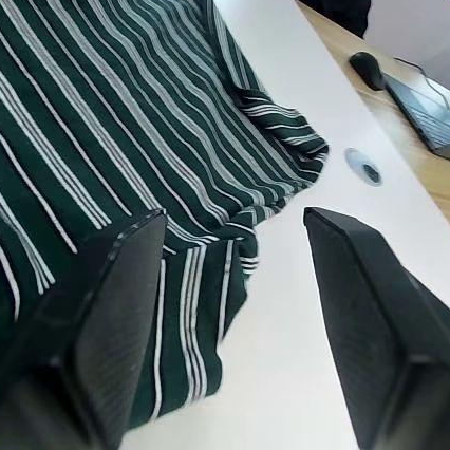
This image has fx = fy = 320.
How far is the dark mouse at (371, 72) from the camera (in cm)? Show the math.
Physical size ≈ 8.3 cm
Endpoints: (357, 53), (383, 89)
Size in pixels = √((383 - 357)² + (89 - 53)²) = 44 px
Depth = focal length × physical size / size in pixels = 320 × 8.3 / 44 = 60.4 cm
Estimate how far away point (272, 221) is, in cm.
24.0
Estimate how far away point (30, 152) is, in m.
0.171
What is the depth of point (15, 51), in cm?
20.5
